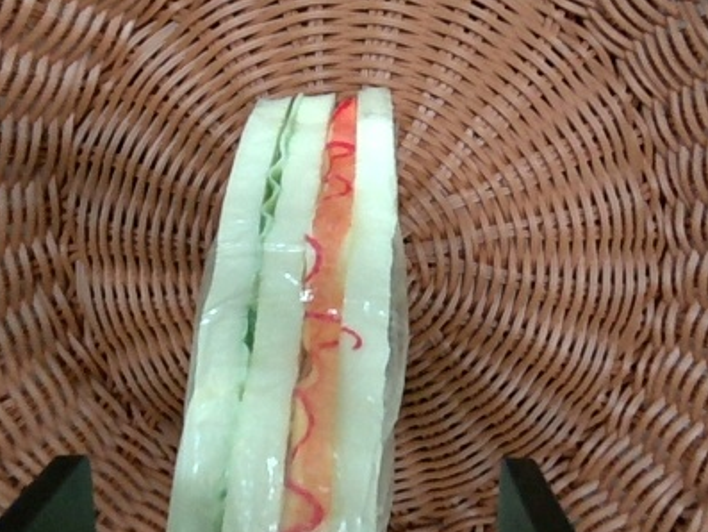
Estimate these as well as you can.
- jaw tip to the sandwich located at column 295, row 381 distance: 0.8 inches
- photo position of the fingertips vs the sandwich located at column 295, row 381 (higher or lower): lower
